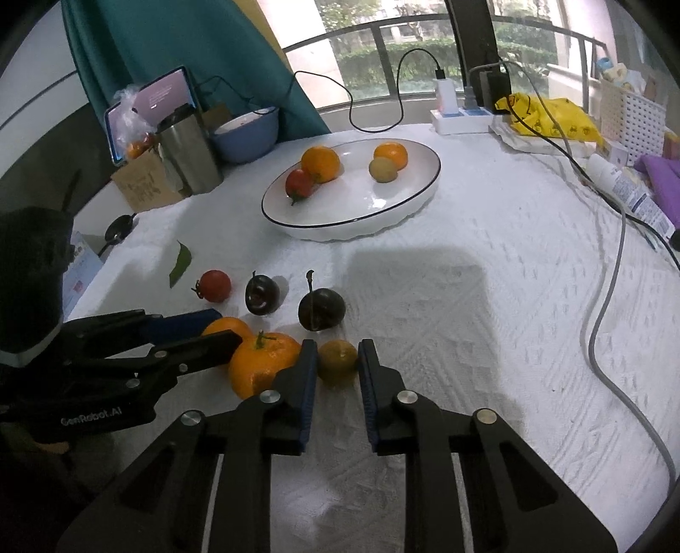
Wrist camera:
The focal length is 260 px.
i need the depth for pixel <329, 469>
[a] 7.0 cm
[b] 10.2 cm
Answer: [b]
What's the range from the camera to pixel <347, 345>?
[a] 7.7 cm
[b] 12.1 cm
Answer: [b]
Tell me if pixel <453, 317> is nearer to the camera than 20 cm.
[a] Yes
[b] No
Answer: [a]
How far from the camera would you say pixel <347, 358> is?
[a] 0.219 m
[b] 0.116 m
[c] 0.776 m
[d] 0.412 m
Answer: [b]
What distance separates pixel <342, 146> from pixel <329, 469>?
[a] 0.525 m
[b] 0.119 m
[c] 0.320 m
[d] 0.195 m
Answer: [c]
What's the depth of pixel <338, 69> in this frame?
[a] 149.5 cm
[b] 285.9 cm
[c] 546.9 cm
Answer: [a]
